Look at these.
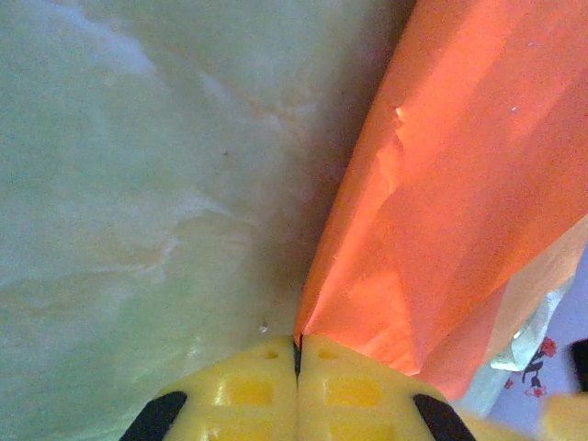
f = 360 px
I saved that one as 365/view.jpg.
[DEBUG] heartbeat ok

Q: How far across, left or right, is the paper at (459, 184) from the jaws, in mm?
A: 59 mm to the right
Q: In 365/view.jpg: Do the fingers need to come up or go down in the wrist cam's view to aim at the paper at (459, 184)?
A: up
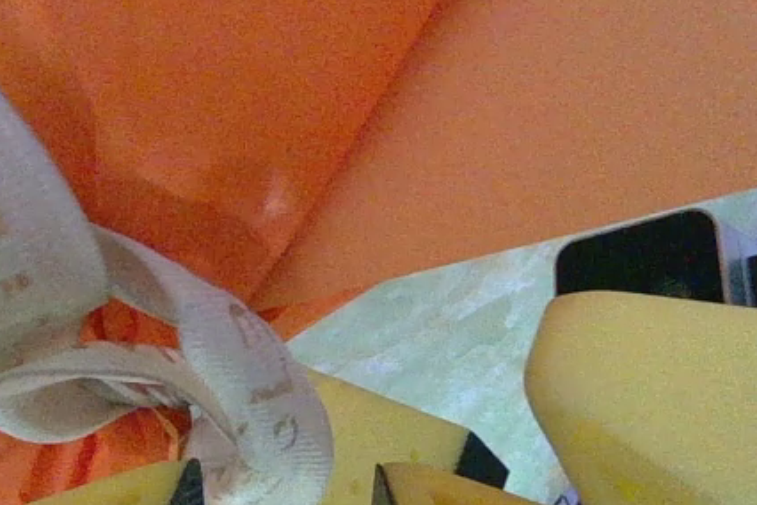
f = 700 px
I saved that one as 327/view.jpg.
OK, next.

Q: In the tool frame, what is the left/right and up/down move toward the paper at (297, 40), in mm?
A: 1 mm to the right, then 52 mm up
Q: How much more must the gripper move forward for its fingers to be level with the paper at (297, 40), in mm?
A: roughly 15 mm
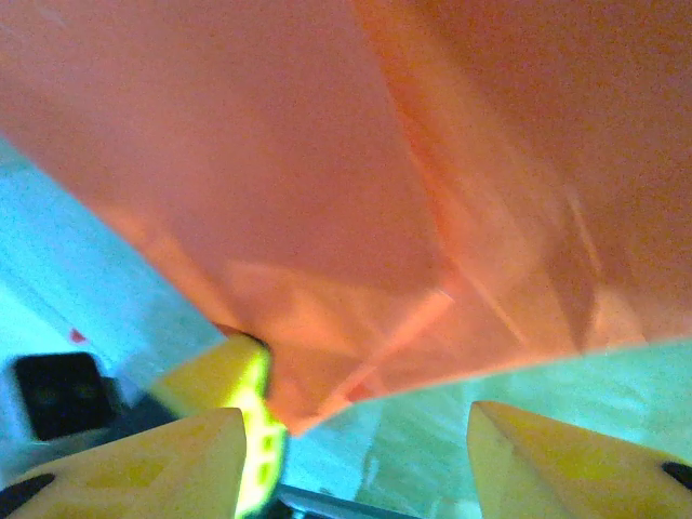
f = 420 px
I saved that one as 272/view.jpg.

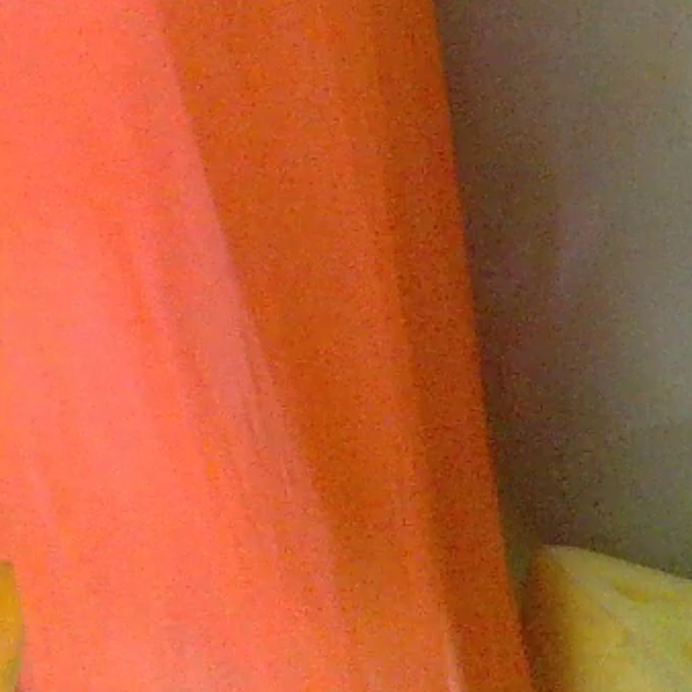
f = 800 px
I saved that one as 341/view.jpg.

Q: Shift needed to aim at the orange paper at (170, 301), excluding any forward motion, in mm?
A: 18 mm to the left, then 7 mm up
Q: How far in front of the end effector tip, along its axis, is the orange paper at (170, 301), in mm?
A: roughly 63 mm
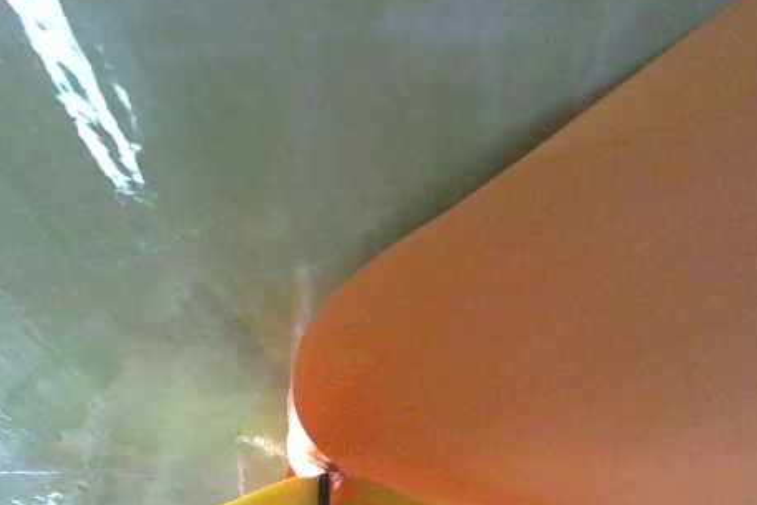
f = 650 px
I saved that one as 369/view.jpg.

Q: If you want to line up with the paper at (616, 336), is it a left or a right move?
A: right
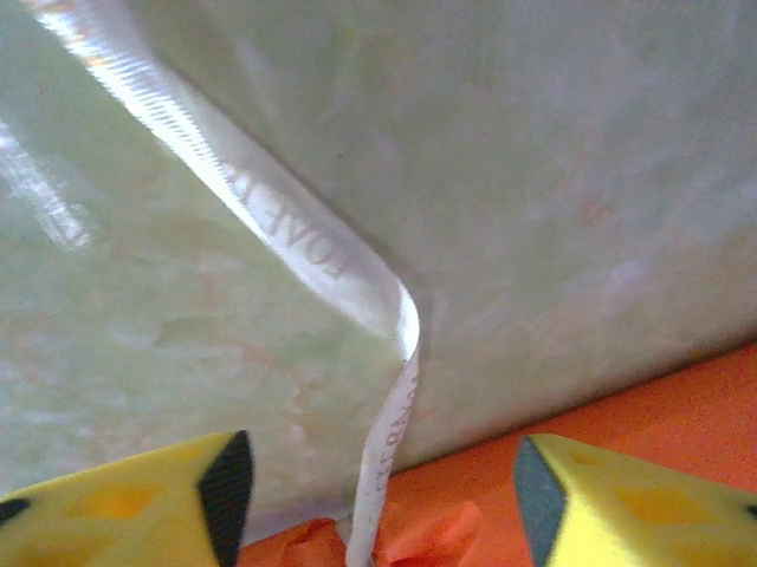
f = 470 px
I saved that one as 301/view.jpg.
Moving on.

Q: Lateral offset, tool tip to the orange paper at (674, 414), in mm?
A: 134 mm to the right
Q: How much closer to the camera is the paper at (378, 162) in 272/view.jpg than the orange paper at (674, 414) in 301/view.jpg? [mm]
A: 120 mm
